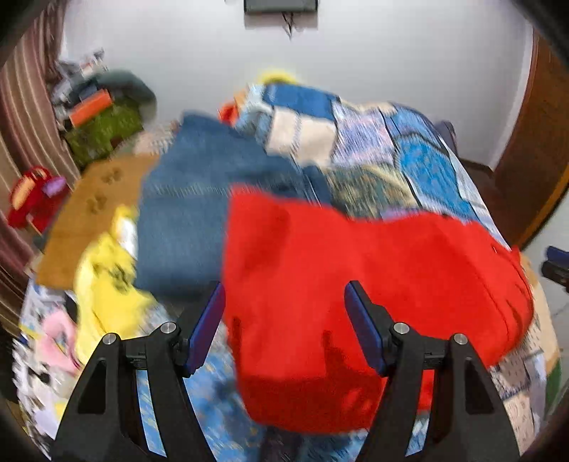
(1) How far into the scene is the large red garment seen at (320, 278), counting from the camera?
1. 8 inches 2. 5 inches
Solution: 1
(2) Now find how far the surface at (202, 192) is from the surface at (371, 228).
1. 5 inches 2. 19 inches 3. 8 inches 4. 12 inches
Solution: 3
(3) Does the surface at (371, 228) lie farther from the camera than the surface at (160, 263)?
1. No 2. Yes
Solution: 2
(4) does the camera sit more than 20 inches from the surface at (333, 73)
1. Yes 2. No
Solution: 1
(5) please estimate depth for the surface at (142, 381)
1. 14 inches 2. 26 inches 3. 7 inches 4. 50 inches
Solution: 3
